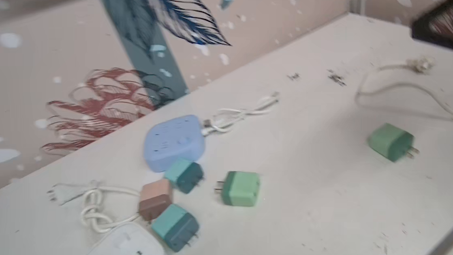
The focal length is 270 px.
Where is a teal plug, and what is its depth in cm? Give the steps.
Position in the image: (184, 173)
Endpoints: (173, 163), (197, 184)
Span in pixels = √((197 − 173)² + (184 − 163)²) = 32 px
Real span ≈ 4.7 cm
Distance = focal length × real span ÷ span in pixels = 270 × 4.7 ÷ 32 = 39.7 cm
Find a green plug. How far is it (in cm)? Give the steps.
Position in the image: (392, 141)
Endpoints: (385, 157), (402, 129)
Span in pixels = √((402 − 385)² + (157 − 129)²) = 33 px
Real span ≈ 4.5 cm
Distance = focal length × real span ÷ span in pixels = 270 × 4.5 ÷ 33 = 36.8 cm
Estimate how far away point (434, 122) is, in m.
0.436
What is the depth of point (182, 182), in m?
0.400
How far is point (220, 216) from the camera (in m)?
0.375
